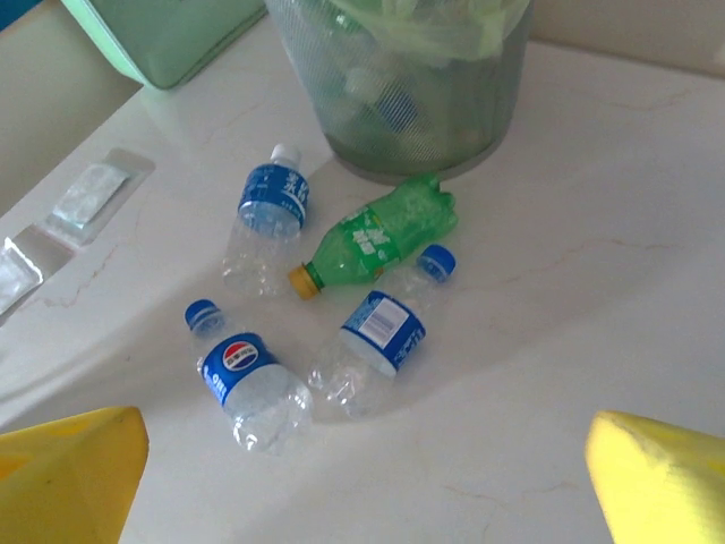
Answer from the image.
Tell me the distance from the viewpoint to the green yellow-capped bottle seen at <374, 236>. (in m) About 0.374 meters.
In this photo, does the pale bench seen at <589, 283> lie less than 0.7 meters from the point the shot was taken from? Yes.
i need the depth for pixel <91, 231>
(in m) It's about 0.518 meters away.
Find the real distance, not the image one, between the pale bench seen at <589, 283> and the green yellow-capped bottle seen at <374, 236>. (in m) I'd say 0.187 meters.
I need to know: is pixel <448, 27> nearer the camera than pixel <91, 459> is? No.
